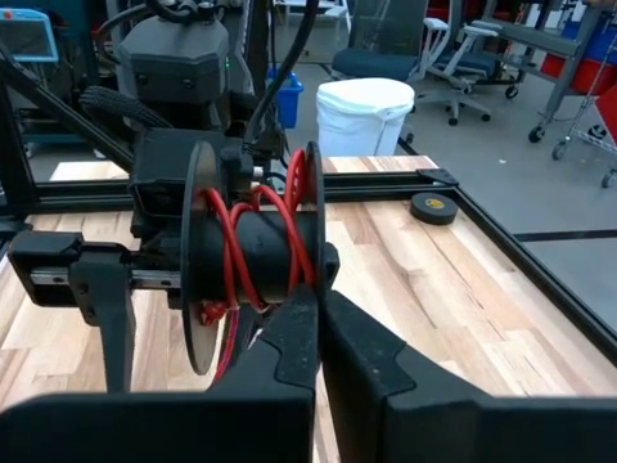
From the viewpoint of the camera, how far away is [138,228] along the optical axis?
0.227m

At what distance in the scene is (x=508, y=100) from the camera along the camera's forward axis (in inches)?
161.40

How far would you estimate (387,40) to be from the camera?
2919mm

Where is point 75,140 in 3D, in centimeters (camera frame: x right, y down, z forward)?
(-141.1, -54.8, 241.1)

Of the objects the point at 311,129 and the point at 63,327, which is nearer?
the point at 63,327

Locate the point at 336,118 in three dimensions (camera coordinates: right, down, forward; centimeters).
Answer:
(11.3, -47.8, 178.6)

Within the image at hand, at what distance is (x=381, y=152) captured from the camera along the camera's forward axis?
194.4 centimetres

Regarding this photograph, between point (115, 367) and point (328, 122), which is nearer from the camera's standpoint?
point (115, 367)

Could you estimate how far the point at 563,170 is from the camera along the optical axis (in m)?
2.899

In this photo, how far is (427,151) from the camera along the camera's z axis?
2956 mm

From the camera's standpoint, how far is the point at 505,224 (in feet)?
7.399

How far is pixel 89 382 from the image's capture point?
1.302ft

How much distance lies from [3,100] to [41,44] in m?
1.835

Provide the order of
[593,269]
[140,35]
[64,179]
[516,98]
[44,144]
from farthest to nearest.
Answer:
1. [516,98]
2. [44,144]
3. [593,269]
4. [64,179]
5. [140,35]

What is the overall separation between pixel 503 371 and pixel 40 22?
7.697 feet

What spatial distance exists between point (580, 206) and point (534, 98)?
2.197m

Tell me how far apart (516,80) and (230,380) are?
473.3cm

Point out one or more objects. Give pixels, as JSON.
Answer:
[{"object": "small black reel", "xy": [253, 245]}]
